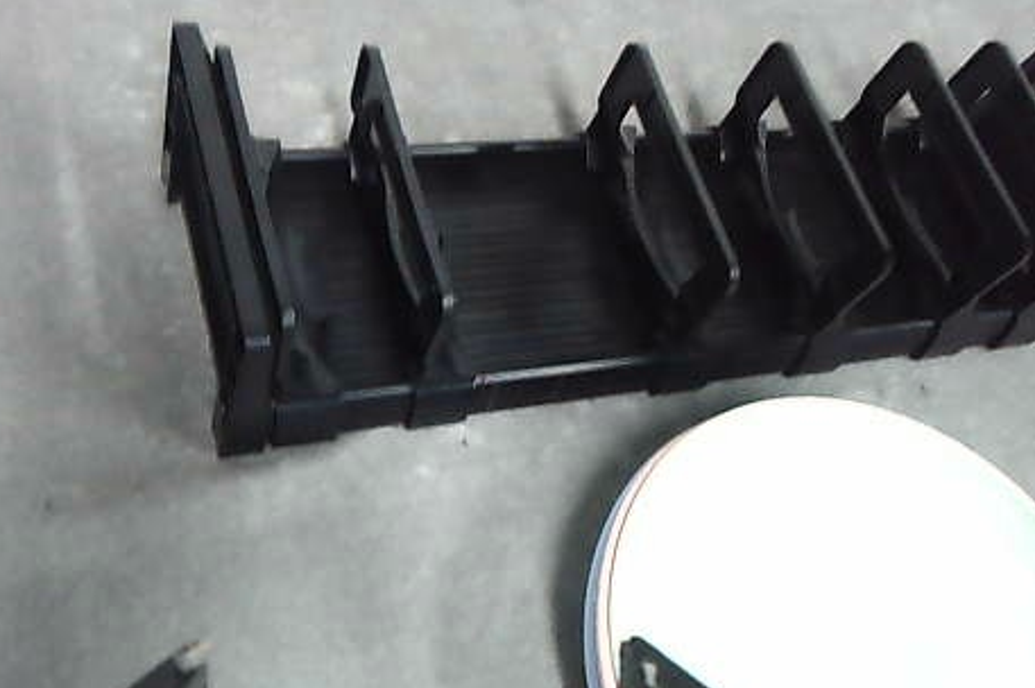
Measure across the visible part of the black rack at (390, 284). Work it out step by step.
Physical size ≈ 13.0 cm
Opposite edges: (643, 48), (643, 390)
Size in the image = 390 − 48 = 342 px
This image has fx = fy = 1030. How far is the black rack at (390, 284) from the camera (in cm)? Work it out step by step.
Depth = focal length × physical size / size in the image = 1030 × 13.0 / 342 = 39.2 cm
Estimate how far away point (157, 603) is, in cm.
32.9
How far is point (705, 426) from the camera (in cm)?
38.0
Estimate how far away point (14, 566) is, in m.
0.32
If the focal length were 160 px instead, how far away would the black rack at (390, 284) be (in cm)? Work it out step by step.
Depth = focal length × physical size / size in the image = 160 × 13.0 / 342 = 6.1 cm
